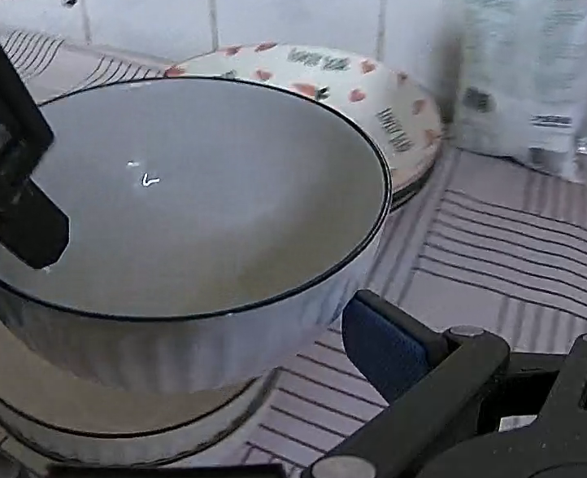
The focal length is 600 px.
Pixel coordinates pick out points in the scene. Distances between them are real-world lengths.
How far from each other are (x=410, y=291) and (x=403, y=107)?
136 millimetres

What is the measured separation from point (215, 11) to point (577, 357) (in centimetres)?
46.7

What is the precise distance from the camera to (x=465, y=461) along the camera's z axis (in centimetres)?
6.3

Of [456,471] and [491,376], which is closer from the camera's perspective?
[456,471]

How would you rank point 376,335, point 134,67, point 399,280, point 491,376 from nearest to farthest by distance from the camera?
1. point 491,376
2. point 376,335
3. point 399,280
4. point 134,67

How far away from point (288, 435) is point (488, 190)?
0.214 metres

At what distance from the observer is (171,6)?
504 mm

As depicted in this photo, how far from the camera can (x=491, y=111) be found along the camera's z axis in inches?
15.13

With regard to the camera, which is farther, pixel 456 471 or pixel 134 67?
pixel 134 67

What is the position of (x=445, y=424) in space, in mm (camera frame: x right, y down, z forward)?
(20, 23, 73)

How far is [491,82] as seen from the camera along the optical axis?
0.376 meters

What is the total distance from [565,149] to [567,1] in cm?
9.6

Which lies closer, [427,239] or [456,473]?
[456,473]

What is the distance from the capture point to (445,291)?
0.320 m

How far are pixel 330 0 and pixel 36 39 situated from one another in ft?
0.951

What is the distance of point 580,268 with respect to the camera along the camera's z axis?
13.19 inches

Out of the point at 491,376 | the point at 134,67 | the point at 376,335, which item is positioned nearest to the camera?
the point at 491,376

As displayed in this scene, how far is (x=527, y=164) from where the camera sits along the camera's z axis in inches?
15.76

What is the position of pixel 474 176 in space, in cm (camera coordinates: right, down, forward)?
(12.2, -3.8, 39.6)

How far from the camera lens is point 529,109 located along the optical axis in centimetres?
37.2

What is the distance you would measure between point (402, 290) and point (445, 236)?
0.053 metres

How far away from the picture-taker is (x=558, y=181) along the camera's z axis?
39.5 centimetres

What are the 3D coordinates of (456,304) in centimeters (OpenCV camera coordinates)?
(8.6, 3.5, 31.4)
